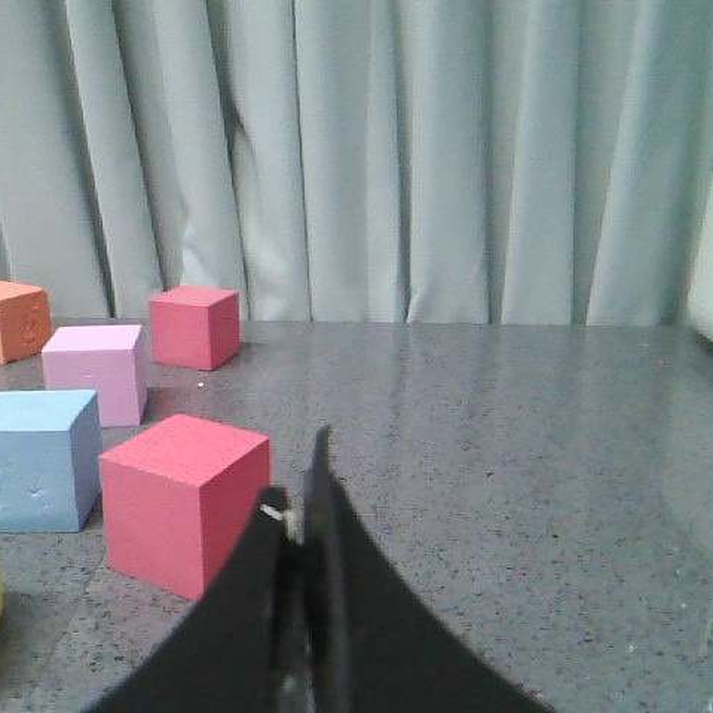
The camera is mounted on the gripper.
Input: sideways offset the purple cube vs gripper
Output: 0.135 meters to the left.
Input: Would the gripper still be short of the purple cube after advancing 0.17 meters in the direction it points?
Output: Yes.
